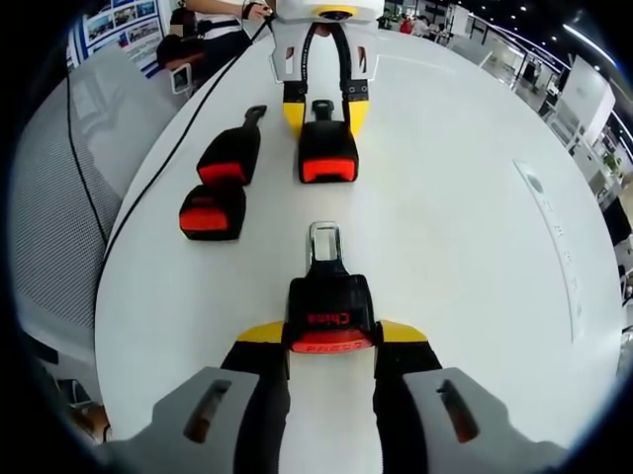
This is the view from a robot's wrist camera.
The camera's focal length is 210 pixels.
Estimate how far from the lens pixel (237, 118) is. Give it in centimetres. 24.5 cm
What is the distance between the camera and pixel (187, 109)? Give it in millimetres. 287 mm
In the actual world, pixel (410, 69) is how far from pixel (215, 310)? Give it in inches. 23.3 in
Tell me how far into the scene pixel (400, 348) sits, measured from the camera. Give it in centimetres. 7.8 cm
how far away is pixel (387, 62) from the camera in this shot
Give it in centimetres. 37.7 cm
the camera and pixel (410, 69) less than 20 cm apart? no
